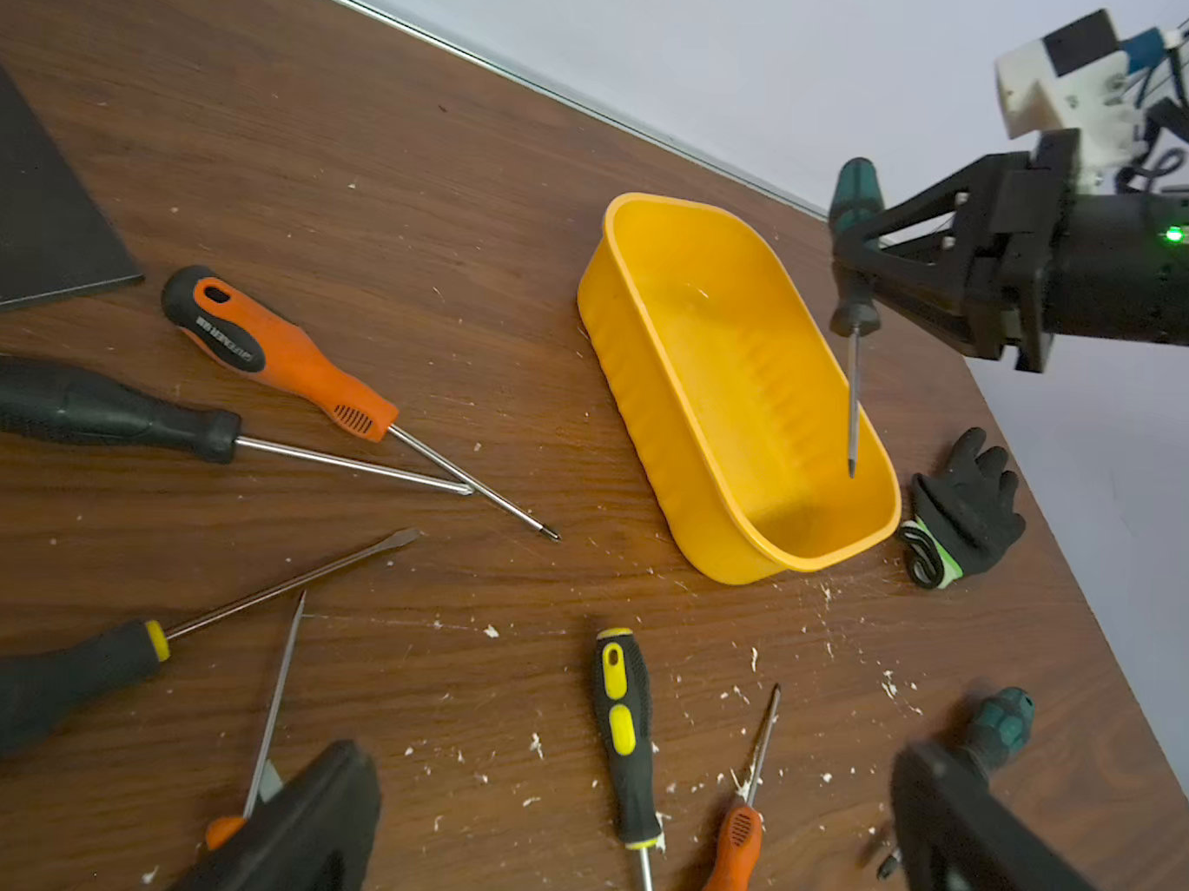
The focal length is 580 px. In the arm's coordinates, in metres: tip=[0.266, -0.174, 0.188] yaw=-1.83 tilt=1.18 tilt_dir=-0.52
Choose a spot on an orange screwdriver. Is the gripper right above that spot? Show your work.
Orange screwdriver: pixel (234, 327)
Spot straight below the gripper: (375, 827)
Gap right in the image ≈ -0.102 m
Gap up in the image ≈ 0.158 m
Image right, in the arm's axes = (cos(yaw), sin(yaw)) = (cos(-1.83), sin(-1.83)) = (-0.256, -0.967)
Image up, in the arm's axes = (-sin(yaw), cos(yaw)) = (0.967, -0.256)
Move = gap right × image right + gap up × image up = -0.102 × (-0.256, -0.967) + 0.158 × (0.967, -0.256) = (0.179, 0.058) m
New position = tip + move = (0.266, -0.174) + (0.179, 0.058) = (0.445, -0.116) m
Distance to move = √(0.179² + 0.058²) = 0.188 m
Lined up (within 0.02 m)? 0.188 ≥ 0.02, so no
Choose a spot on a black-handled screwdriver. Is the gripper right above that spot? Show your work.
Black-handled screwdriver: pixel (43, 400)
Spot straight below the gripper: (375, 827)
Gap right in the image ≈ -0.143 m
Gap up in the image ≈ 0.111 m
Image right, in the arm's axes = (cos(yaw), sin(yaw)) = (cos(-1.83), sin(-1.83)) = (-0.256, -0.967)
Image up, in the arm's axes = (-sin(yaw), cos(yaw)) = (0.967, -0.256)
Move = gap right × image right + gap up × image up = -0.143 × (-0.256, -0.967) + 0.111 × (0.967, -0.256) = (0.144, 0.110) m
New position = tip + move = (0.266, -0.174) + (0.144, 0.110) = (0.410, -0.064) m
Distance to move = √(0.144² + 0.110²) = 0.181 m
Lined up (within 0.02 m)? 0.181 ≥ 0.02, so no
